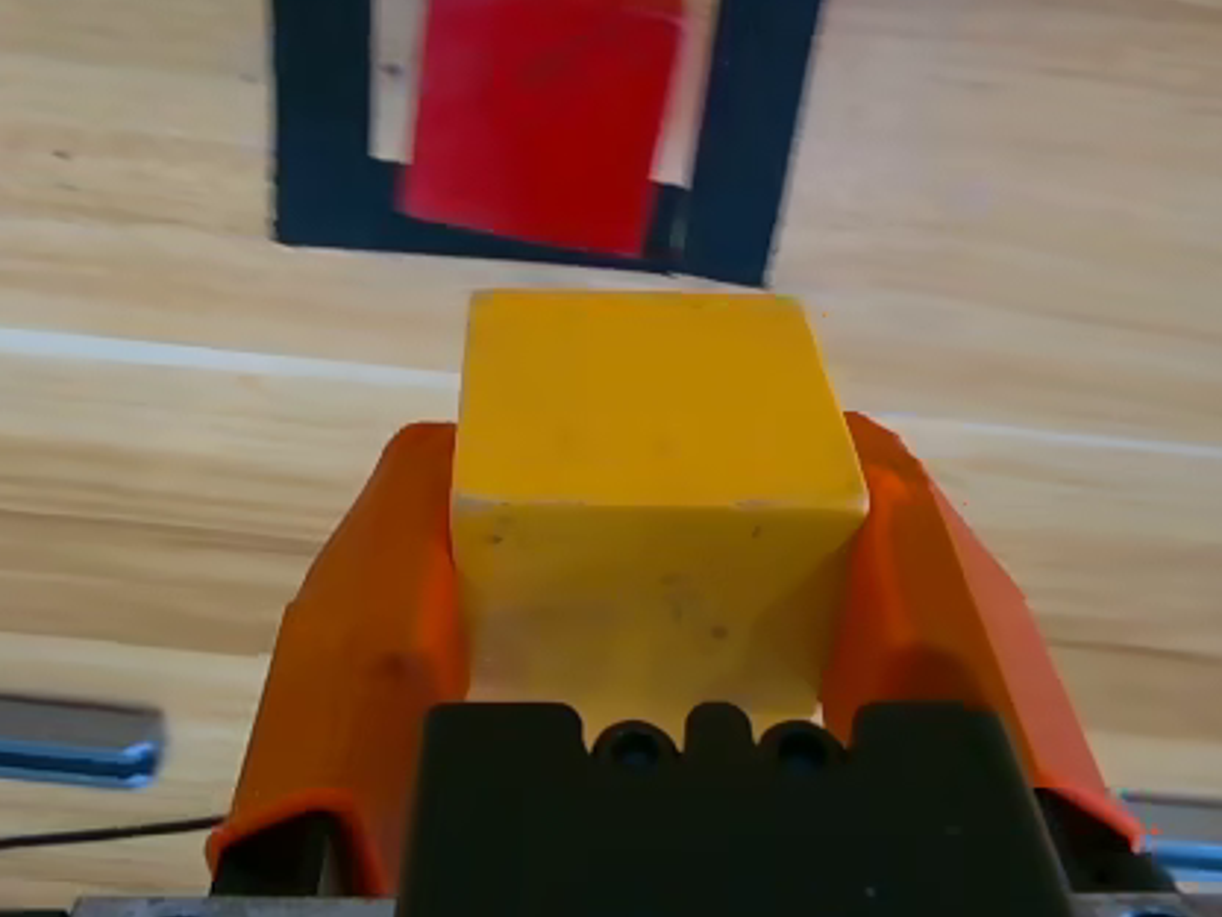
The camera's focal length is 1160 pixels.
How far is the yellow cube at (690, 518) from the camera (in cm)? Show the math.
Actual span ≈ 4.0 cm
Endpoints: (450, 513), (861, 522)
Apparent span = √((861 − 450)² + (522 − 513)²) = 411 px
Depth = focal length × actual span ÷ apparent span = 1160 × 4.0 ÷ 411 = 11.3 cm
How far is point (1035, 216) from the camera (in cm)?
22.9
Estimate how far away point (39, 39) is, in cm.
21.7
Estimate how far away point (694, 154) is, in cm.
22.5
